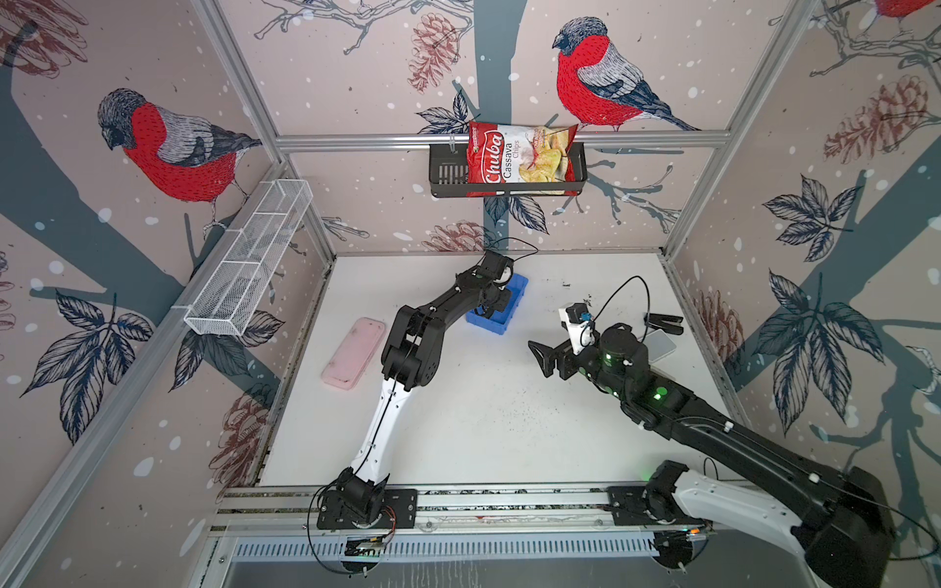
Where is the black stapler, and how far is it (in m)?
(667, 323), 1.021 m
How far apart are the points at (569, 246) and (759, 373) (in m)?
0.641
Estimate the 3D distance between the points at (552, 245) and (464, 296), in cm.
60.3
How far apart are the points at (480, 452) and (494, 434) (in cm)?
5.7
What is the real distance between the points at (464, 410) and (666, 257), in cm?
88.8
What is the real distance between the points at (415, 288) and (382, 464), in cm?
60.0
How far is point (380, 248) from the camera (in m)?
1.270
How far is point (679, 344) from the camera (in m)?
1.006
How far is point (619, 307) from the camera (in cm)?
108.3
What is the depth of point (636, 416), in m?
0.562
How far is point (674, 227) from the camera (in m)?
1.201
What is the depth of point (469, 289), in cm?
77.2
